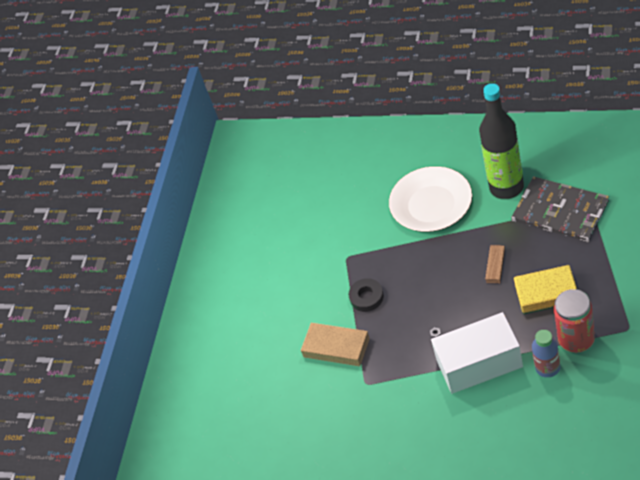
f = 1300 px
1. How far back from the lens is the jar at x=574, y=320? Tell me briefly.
244 centimetres from the camera.
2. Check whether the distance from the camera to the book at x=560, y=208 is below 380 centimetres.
Yes.
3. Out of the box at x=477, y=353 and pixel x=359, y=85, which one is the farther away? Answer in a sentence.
Pixel x=359, y=85 sits farther back.
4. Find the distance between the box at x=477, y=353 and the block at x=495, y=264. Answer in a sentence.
The distance is about 26 centimetres.
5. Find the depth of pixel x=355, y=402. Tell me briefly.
Roughly 257 centimetres from the viewpoint.
